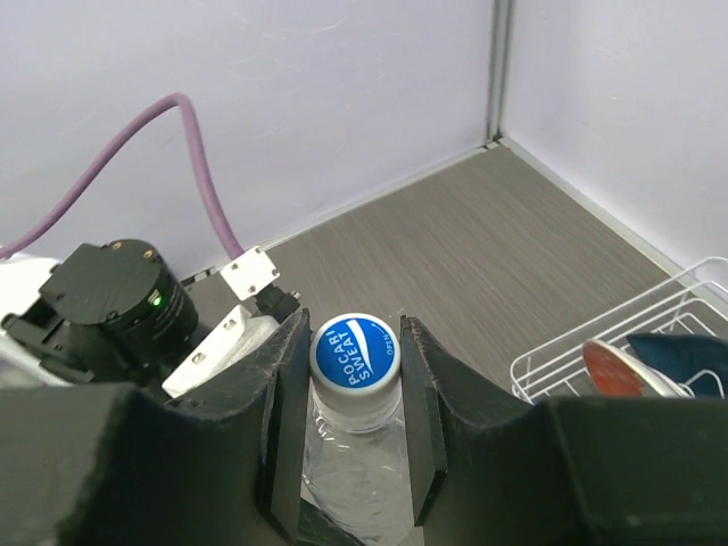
Ranking the blue-topped white cap and the rack by distance from the camera, which comes out farther?
rack

